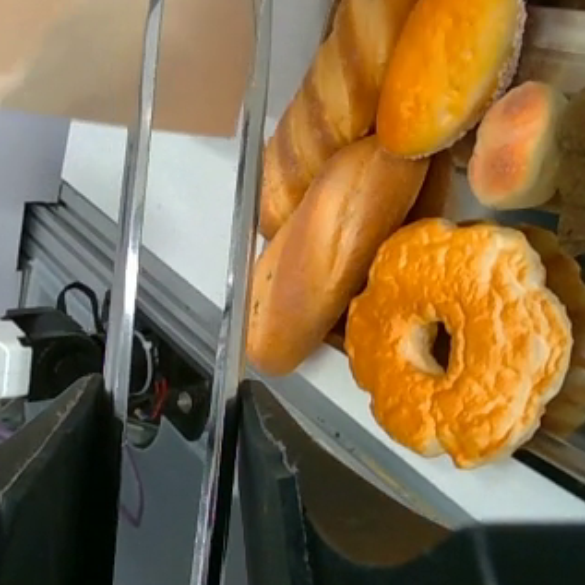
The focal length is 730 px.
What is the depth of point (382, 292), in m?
0.441
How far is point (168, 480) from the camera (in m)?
0.724
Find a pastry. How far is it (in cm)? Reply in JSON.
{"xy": [456, 50], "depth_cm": 38.5}
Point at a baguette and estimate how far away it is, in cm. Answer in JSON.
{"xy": [331, 113], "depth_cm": 46.9}
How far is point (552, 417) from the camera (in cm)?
40.3
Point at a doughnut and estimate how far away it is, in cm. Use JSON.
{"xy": [469, 281], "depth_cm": 39.8}
